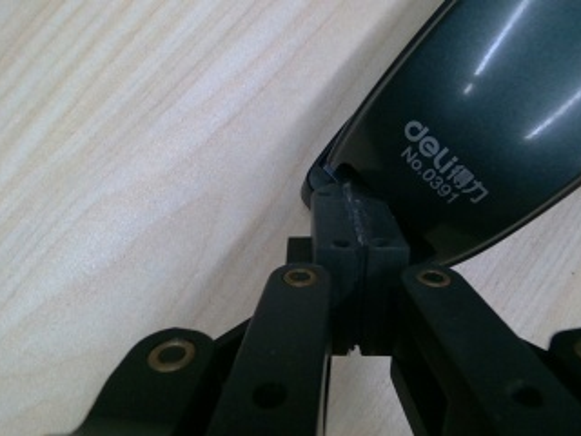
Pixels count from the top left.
(1) How far is the surface at [402, 373] to the surface at [20, 126]? Reply in plain English.
Solution: The estimated distance from the surface at [20, 126] to the surface at [402, 373] is 133 millimeters.
(2) Who's closer to the camera, the surface at [20, 126] or the surface at [402, 373]? Reply in plain English.
Solution: In this photo, of the surface at [20, 126] and the surface at [402, 373], the one closer to the camera is the surface at [402, 373].
(3) Of the surface at [334, 222] and the surface at [220, 282], which lies nearer to the camera? Reply in plain English.
Solution: Comparing how far the surface at [334, 222] and the surface at [220, 282] are from the camera, the nearer is the surface at [334, 222].
(4) Estimate depth: the surface at [206, 302]. Reply in plain English.
Solution: Along the camera's viewing axis, the surface at [206, 302] is 120 millimeters out.
(5) How far into the scene is the surface at [338, 131], counting from the camera? Reply in plain English.
Solution: In this image, the depth of the surface at [338, 131] is roughly 123 millimeters.
(6) From where this photo was taken, how far away is the surface at [209, 244]? Reply in plain English.
Solution: The camera is separated from the surface at [209, 244] by 123 millimeters.
(7) Checking: how far is the surface at [209, 244] from the surface at [334, 222]? Reply in plain English.
Solution: The straight-line distance between the surface at [209, 244] and the surface at [334, 222] is 51 millimeters.
(8) In the actual world, the surface at [220, 282] is how far from the surface at [338, 131]? Reply in plain English.
Solution: Straight-line distance, the surface at [220, 282] to the surface at [338, 131]: 59 millimeters.
